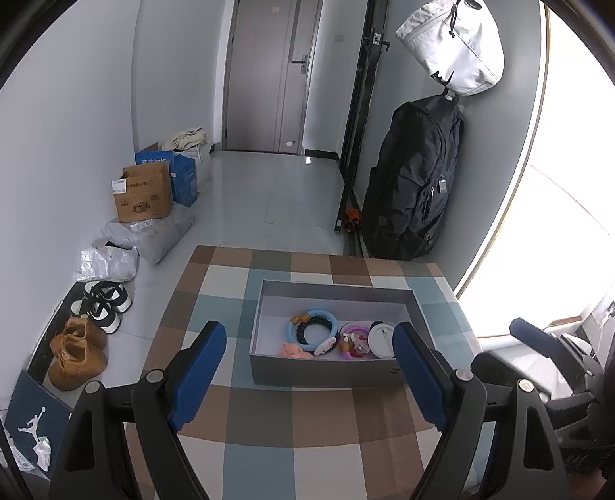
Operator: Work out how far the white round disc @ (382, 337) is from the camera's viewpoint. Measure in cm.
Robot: 25.8 cm, roughly.
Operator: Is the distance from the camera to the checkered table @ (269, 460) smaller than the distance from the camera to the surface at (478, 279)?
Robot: yes
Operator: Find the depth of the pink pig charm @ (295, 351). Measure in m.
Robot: Somewhere near 0.238 m.
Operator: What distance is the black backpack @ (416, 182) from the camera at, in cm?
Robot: 49.6 cm or so.
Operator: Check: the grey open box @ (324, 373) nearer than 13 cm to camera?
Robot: no
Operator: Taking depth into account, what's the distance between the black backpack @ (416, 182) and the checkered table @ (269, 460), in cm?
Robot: 55.4 cm
